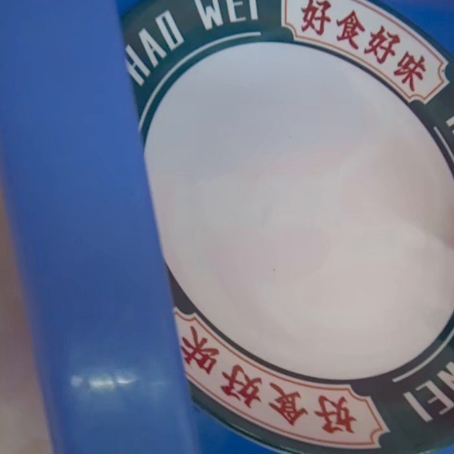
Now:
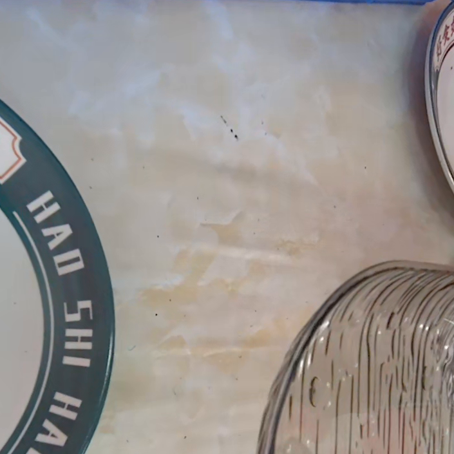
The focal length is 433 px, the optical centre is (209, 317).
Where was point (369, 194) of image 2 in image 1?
out of view
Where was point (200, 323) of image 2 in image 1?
out of view
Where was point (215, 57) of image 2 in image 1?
out of view
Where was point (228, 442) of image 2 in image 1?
out of view
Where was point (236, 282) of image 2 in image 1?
out of view
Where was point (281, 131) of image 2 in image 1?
out of view
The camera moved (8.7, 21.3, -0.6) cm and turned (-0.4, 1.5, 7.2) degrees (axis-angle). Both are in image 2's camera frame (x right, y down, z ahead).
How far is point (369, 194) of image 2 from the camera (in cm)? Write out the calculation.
In image 1: out of view, so can't triangulate
Depth ≈ 27.7 cm
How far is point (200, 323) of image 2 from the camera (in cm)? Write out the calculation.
In image 1: out of view, so can't triangulate
Depth ≈ 21.2 cm
